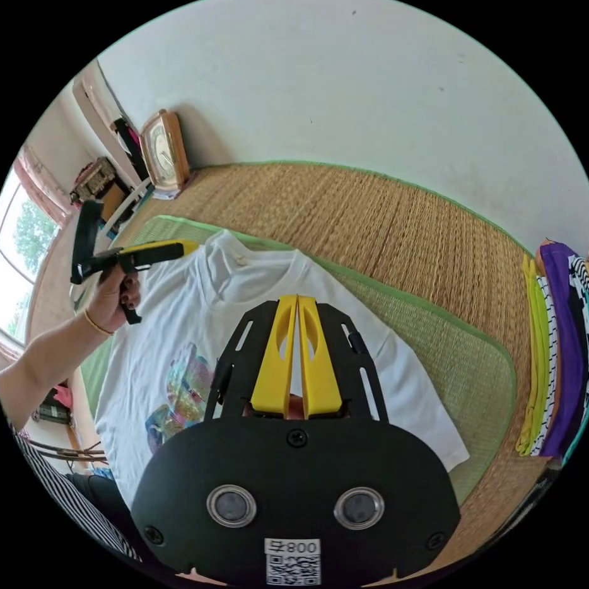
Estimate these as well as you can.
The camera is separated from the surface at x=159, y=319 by 0.29 meters.
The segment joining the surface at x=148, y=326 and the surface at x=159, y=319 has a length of 0.04 meters.
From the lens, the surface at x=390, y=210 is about 0.27 meters away.
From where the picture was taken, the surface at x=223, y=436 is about 0.04 meters away.
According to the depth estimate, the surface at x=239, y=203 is 0.38 meters from the camera.
